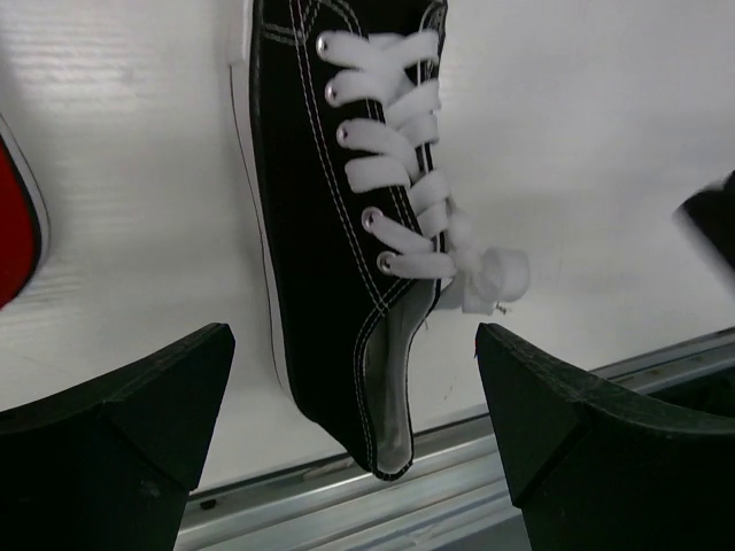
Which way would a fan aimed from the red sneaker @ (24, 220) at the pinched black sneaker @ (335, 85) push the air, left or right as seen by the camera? Right.
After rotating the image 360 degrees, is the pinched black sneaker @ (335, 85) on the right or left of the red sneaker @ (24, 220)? Right.
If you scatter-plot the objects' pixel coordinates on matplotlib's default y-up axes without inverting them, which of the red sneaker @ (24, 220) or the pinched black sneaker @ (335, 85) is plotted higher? The red sneaker.
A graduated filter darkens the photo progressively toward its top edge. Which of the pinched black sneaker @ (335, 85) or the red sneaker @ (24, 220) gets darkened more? The pinched black sneaker.
